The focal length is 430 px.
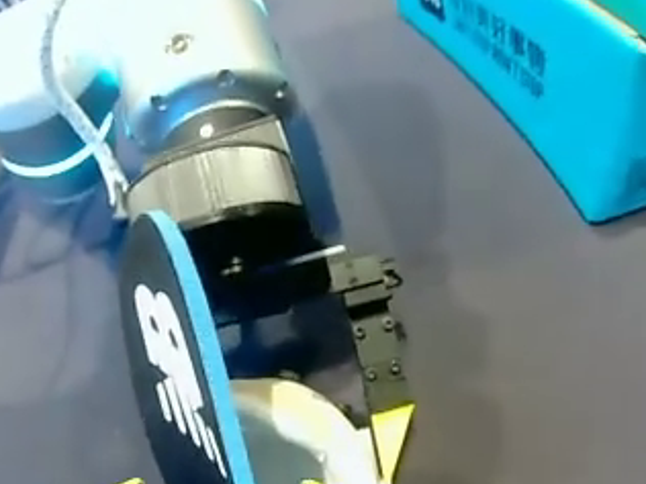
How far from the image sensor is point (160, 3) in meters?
0.204

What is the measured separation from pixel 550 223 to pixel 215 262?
23.9 centimetres

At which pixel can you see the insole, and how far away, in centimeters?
[187, 417], 10.9 centimeters

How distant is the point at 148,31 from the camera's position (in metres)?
0.201

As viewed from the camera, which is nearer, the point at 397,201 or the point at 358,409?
the point at 358,409

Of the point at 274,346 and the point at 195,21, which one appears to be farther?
the point at 274,346

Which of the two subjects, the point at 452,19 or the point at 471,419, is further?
the point at 452,19

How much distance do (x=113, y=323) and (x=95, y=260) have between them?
83 millimetres

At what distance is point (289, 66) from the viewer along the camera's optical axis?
18.51 inches

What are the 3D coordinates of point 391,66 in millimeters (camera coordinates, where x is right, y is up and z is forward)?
(78, 185, 424)

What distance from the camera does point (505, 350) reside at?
0.767 ft

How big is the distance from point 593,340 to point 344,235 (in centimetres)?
18.4

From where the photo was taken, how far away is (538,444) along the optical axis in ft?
0.649

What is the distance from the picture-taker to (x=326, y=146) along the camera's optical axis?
0.369 meters

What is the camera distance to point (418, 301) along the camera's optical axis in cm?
26.5

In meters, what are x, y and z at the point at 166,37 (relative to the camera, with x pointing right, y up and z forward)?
(-0.074, 0.111, 0.197)

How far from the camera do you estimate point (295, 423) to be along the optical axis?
0.145 m

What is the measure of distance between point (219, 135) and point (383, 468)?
0.173 metres
